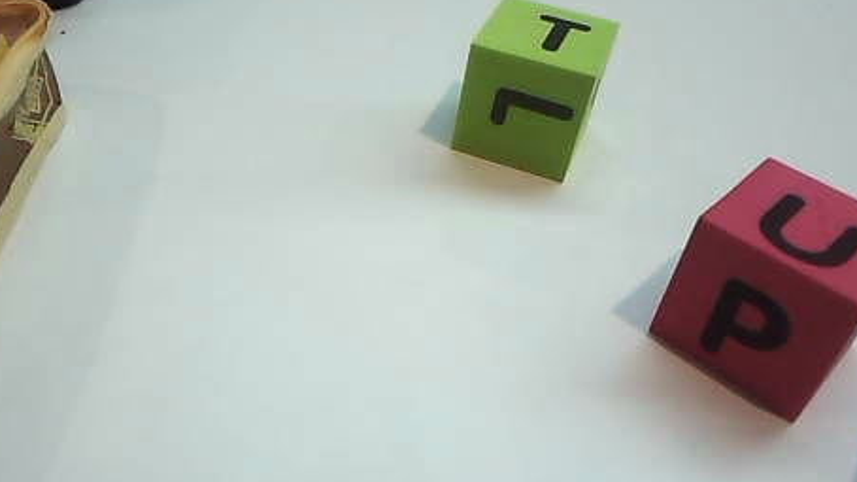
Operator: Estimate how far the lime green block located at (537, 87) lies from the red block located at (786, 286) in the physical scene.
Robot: about 4.8 inches
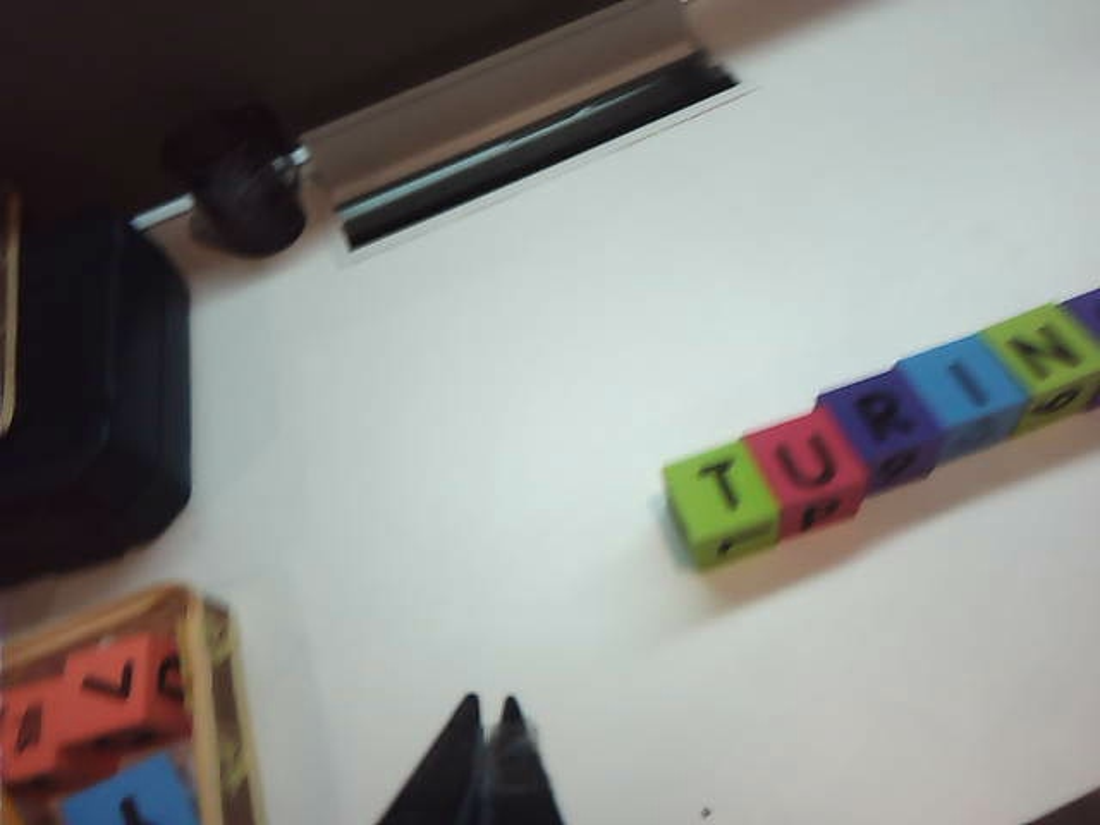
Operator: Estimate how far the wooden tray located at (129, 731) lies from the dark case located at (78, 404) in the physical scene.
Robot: about 8.1 inches
